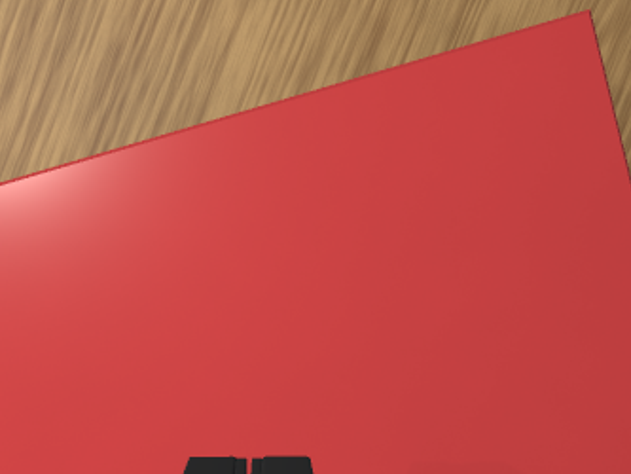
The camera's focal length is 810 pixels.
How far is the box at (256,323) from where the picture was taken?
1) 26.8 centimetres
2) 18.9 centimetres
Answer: 2
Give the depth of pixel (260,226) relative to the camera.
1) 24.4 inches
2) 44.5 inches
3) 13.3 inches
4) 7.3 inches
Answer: 4
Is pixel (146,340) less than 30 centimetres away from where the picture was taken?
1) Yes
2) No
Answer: 1
